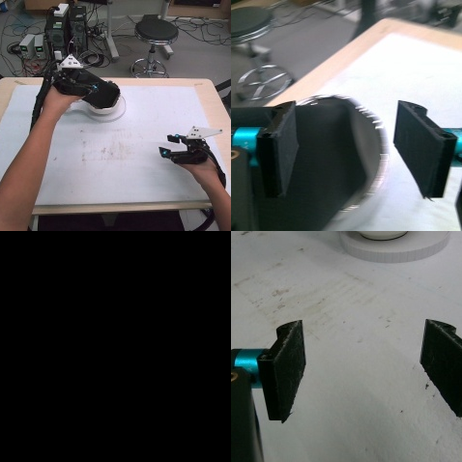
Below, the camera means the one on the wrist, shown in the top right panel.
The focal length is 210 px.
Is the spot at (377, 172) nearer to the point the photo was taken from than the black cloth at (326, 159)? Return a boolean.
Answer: false
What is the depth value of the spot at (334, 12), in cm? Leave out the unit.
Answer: 214.7
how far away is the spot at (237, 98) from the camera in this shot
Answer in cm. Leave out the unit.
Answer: 133.6
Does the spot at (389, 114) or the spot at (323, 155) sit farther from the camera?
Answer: spot at (389, 114)
